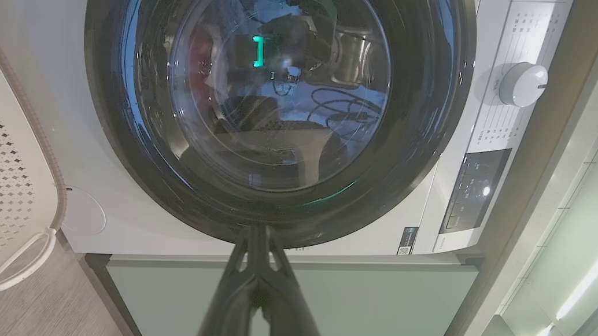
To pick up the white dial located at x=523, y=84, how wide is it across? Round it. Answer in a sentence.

The estimated width of the white dial located at x=523, y=84 is 6 centimetres.

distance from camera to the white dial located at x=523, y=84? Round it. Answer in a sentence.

The distance from the camera to the white dial located at x=523, y=84 is 36 centimetres.

